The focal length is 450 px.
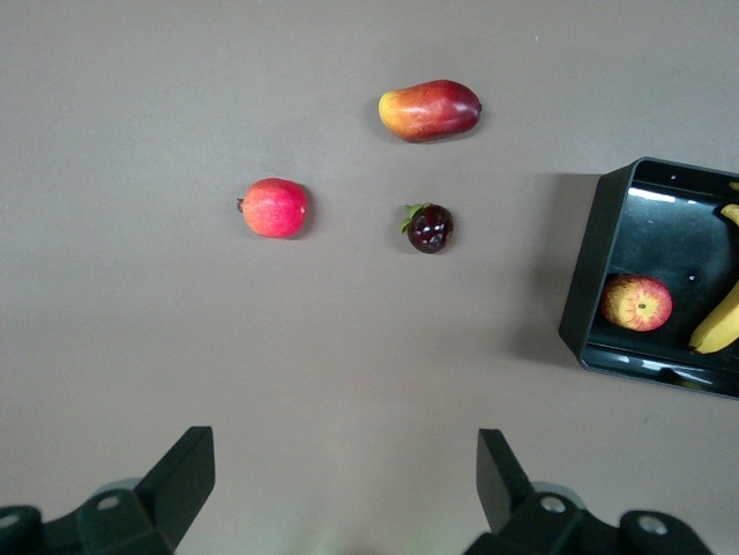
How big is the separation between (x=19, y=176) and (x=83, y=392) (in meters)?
0.325

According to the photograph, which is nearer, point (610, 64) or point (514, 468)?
point (514, 468)

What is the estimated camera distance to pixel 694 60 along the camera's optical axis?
542mm

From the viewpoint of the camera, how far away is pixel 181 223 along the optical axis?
24.43 inches

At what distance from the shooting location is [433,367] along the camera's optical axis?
2.067 ft

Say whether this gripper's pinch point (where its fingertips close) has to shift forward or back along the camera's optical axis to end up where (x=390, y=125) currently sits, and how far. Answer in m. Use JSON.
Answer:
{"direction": "forward", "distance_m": 0.377}

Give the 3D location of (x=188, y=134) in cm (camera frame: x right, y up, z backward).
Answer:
(-24.8, 19.9, -59.9)

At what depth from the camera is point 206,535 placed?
70.2 cm

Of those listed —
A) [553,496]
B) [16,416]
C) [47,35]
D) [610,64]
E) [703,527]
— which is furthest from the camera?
[16,416]

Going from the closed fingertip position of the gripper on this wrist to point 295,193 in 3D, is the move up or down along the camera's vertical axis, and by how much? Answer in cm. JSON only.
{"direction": "up", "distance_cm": 17.2}

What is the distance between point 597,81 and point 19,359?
901 mm

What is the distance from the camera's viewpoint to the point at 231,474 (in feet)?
2.231

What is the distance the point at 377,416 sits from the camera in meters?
0.648

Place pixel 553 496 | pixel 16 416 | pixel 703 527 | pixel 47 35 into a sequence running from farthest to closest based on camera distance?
pixel 16 416, pixel 703 527, pixel 47 35, pixel 553 496

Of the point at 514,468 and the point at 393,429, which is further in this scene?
the point at 393,429

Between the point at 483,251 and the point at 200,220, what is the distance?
0.389 m

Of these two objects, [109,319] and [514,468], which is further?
[109,319]

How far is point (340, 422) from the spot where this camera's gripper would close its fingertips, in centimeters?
51.1

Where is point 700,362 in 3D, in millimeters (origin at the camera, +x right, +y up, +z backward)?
(447, -109, -605)

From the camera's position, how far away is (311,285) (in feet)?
2.040

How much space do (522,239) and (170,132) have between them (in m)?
0.494

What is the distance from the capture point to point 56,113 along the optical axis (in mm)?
606

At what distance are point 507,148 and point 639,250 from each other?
0.722ft

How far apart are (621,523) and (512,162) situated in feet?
1.762

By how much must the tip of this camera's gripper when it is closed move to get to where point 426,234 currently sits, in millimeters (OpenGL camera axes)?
(76, 121, -385)

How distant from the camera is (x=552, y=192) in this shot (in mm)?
581

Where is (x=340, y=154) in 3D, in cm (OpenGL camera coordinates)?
(-4.4, 16.9, -59.0)
